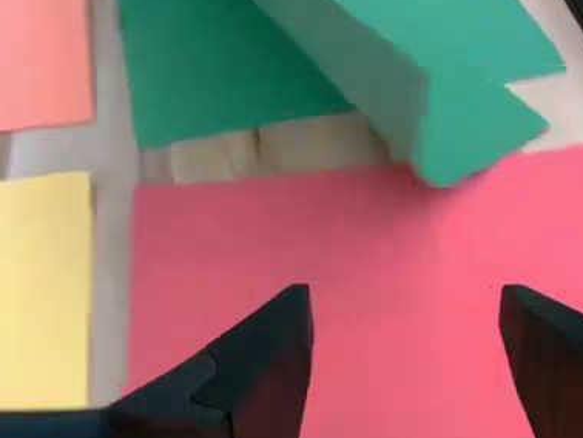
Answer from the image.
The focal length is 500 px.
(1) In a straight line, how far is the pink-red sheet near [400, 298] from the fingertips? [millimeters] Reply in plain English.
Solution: Around 161 millimetres, I'd say.
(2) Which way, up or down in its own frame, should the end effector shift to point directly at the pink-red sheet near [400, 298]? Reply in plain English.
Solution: Move down.
